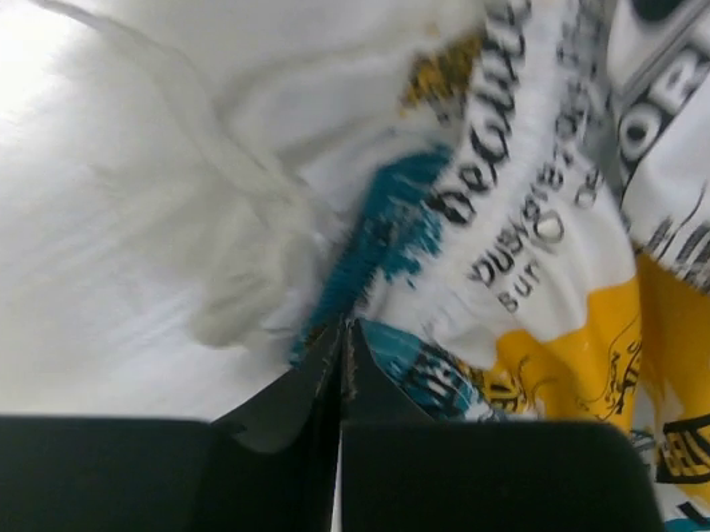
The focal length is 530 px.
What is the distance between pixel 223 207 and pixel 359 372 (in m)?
0.064

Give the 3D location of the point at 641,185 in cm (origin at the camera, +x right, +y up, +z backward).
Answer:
(6.9, 1.9, -12.4)

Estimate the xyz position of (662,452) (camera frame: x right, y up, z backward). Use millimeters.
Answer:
(97, -59, -162)

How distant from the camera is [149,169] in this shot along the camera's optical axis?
0.132m

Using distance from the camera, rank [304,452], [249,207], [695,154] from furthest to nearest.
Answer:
[249,207], [695,154], [304,452]

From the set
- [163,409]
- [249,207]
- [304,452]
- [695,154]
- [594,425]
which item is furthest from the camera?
[163,409]

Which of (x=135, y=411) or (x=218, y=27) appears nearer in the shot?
(x=218, y=27)

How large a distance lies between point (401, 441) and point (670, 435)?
0.161 metres

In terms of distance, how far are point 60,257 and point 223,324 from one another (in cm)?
4.7

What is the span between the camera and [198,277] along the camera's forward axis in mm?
150

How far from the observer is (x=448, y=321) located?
155 mm

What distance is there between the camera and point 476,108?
4.97 inches

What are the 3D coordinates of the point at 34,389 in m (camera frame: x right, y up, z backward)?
(-0.092, -0.035, -0.150)

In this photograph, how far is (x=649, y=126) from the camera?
0.117 meters

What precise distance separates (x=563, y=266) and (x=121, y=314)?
122mm

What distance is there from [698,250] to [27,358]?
18.1cm

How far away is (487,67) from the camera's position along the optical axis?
0.124 meters

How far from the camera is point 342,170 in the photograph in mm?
147

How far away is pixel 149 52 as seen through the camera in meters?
0.121

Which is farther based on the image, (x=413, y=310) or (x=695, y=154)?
(x=413, y=310)

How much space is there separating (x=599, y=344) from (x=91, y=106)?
14.6 centimetres

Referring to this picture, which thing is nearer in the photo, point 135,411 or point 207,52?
point 207,52

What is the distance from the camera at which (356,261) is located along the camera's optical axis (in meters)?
0.157
